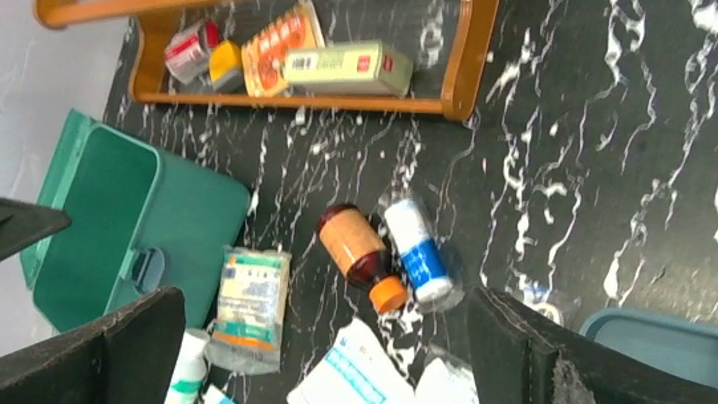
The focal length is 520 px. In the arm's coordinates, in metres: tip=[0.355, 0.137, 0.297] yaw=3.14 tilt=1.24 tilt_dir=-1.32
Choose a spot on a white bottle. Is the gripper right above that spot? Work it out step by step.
White bottle: pixel (190, 367)
Spot straight below the gripper: (566, 347)
Gap right in the picture: about -0.368 m
Gap up in the picture: about -0.005 m
Picture right, in the arm's axes = (cos(yaw), sin(yaw)) = (cos(3.14), sin(3.14)) = (-1.000, 0.002)
Picture up, in the arm's axes = (-sin(yaw), cos(yaw)) = (-0.002, -1.000)
Move = gap right * picture right + gap up * picture up = -0.368 * (-1.000, 0.002) + (-0.005) * (-0.002, -1.000) = (0.368, 0.004) m
New position = tip + move = (0.355, 0.137) + (0.368, 0.004) = (0.723, 0.141) m
Length of the move = sqrt(0.368^2 + 0.004^2) = 0.368 m
Lined up (within 0.02 m)? 0.368 >= 0.02, so no
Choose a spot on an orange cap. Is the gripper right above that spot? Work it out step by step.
Orange cap: pixel (388, 294)
Spot straight below the gripper: (566, 347)
Gap right in the picture: about -0.123 m
Gap up in the picture: about 0.047 m
Picture right, in the arm's axes = (cos(yaw), sin(yaw)) = (cos(3.14), sin(3.14)) = (-1.000, 0.002)
Picture up, in the arm's axes = (-sin(yaw), cos(yaw)) = (-0.002, -1.000)
Move = gap right * picture right + gap up * picture up = -0.123 * (-1.000, 0.002) + 0.047 * (-0.002, -1.000) = (0.123, -0.047) m
New position = tip + move = (0.355, 0.137) + (0.123, -0.047) = (0.478, 0.090) m
Length of the move = sqrt(0.123^2 + (-0.047)^2) = 0.132 m
Lined up (within 0.02 m)? 0.132 >= 0.02, so no
